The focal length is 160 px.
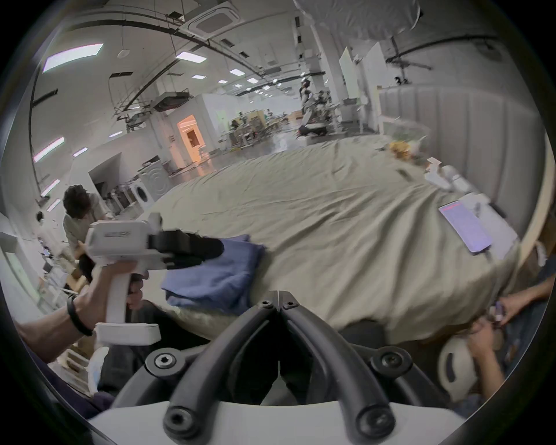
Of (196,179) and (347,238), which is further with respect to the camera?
(196,179)

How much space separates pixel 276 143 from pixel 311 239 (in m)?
4.622

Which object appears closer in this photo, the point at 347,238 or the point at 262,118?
the point at 347,238

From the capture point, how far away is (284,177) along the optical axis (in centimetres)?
66.8

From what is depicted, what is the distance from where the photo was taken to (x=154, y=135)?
5445 mm

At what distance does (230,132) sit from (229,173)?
622.8 centimetres

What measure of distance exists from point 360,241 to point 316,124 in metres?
4.061

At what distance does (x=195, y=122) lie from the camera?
5.863 m

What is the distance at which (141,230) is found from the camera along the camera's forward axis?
18.4 centimetres

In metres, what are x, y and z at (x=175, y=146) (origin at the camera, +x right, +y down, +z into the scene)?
(-4.821, -3.584, 6.229)

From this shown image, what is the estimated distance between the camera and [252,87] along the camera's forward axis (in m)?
5.601

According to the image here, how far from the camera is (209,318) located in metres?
0.260

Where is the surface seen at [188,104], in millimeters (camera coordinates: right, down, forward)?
(-3930, -5206, 5283)

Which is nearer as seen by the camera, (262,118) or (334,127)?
(334,127)

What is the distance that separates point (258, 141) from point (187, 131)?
3.655m

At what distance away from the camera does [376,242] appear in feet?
0.936

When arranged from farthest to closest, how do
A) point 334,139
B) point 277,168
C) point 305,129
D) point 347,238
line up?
point 305,129 → point 334,139 → point 277,168 → point 347,238

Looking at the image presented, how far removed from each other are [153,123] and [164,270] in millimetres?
8476

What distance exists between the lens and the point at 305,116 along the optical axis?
11.316 feet

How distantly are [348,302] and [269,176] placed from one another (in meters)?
0.628

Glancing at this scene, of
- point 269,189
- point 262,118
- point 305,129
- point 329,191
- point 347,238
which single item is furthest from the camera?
point 262,118

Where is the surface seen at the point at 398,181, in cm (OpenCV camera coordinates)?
(38.6, -13.2, 42.5)

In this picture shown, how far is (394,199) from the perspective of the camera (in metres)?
0.368
